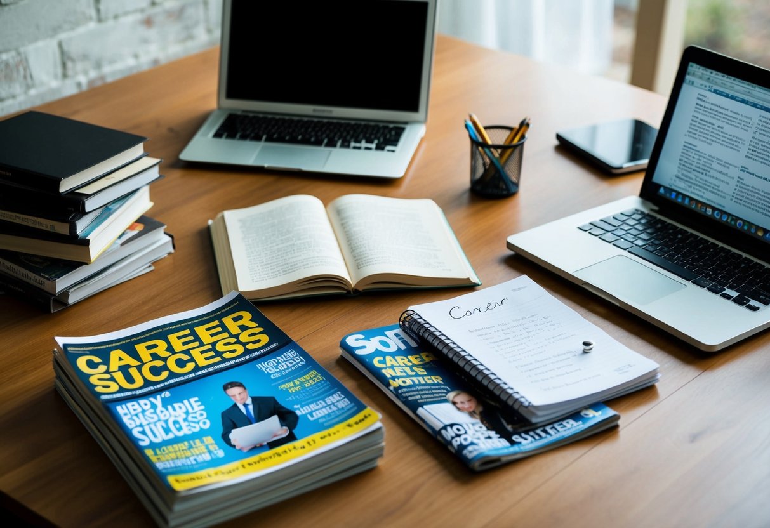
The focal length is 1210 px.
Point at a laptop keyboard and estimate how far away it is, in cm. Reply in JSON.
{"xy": [311, 132], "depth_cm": 166.6}
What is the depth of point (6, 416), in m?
1.19
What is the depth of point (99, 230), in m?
1.33
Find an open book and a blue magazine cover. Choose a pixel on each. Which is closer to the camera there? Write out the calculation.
Open book: pixel (336, 247), depth ≈ 139.8 cm
Blue magazine cover: pixel (459, 402), depth ≈ 118.8 cm
Depths: 118.8 < 139.8
Closer to the camera: blue magazine cover
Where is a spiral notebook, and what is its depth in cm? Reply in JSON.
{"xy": [528, 349], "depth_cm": 123.2}
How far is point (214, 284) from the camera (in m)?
1.38
